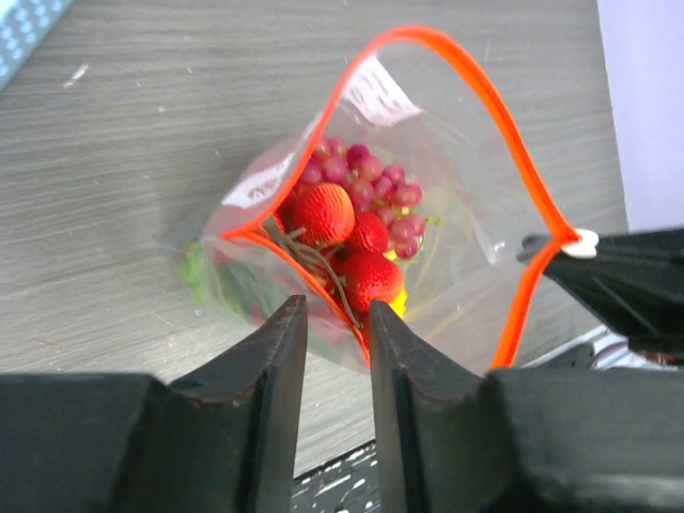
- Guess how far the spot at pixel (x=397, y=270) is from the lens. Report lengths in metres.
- 0.253 metres.
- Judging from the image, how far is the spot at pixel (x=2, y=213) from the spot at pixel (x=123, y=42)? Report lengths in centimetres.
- 15.8 centimetres.
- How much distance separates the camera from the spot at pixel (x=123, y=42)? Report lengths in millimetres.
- 327 millimetres.
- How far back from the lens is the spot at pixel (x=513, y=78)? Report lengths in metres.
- 0.522 metres.
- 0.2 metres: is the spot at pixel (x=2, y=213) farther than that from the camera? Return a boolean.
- True
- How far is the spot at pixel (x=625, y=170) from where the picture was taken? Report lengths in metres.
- 0.631 metres.
